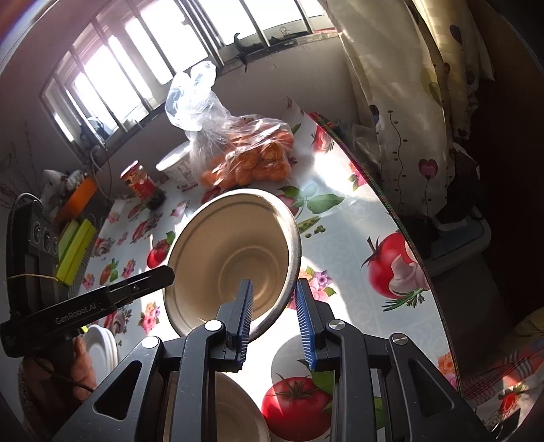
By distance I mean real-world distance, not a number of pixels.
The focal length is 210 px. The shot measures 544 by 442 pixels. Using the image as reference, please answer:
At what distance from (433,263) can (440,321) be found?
1.449 ft

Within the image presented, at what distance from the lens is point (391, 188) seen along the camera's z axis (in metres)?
0.386

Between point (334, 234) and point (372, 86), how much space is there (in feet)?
0.995

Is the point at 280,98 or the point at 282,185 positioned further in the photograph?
the point at 280,98

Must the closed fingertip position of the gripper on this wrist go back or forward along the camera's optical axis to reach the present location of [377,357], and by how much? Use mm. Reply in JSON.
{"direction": "back", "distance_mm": 68}

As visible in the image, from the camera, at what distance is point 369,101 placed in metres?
0.316

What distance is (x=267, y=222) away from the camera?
0.569 ft

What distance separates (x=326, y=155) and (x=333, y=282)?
0.211 m

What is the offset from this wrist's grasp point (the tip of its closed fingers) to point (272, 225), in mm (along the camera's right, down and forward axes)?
(-1, -41, 41)

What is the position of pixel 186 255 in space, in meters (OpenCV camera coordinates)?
(-0.083, 0.023, 0.190)

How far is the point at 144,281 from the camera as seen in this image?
0.140 m

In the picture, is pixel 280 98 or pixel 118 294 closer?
pixel 118 294

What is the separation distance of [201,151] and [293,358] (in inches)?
14.82

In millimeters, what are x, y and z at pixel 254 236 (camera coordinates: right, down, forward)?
(-15, 5, 187)

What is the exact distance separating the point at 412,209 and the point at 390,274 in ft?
0.923

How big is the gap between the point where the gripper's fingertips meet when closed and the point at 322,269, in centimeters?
10.2

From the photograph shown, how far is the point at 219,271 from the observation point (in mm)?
196

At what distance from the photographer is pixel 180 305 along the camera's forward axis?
0.536ft

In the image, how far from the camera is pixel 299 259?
12.4cm

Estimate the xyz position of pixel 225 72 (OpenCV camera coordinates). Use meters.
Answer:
(-0.134, -0.458, 0.465)

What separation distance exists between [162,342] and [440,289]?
0.673 metres

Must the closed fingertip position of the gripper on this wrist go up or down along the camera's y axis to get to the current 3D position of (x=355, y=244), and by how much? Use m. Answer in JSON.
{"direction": "up", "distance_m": 0.021}

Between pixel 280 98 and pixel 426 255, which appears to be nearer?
pixel 426 255

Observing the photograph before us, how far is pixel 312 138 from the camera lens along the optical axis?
0.363 m

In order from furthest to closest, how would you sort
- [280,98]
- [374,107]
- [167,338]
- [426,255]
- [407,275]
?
[280,98] → [426,255] → [374,107] → [167,338] → [407,275]

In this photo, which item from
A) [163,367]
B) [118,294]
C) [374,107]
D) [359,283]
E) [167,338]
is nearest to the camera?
[163,367]

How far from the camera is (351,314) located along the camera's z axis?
6.84 inches
